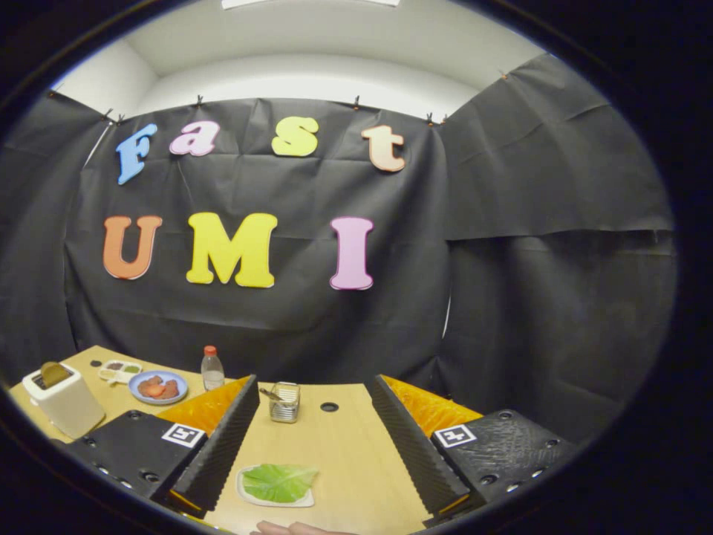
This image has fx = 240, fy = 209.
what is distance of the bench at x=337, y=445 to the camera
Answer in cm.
That's 41.9 centimeters.
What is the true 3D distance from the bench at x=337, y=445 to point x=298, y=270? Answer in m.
The distance is about 0.681 meters.
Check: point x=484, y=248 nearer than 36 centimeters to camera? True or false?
false
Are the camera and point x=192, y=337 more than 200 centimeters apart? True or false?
false
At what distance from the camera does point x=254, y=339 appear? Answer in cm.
Around 81.4 centimeters.
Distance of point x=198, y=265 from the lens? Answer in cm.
Estimated at 76.7 centimeters.
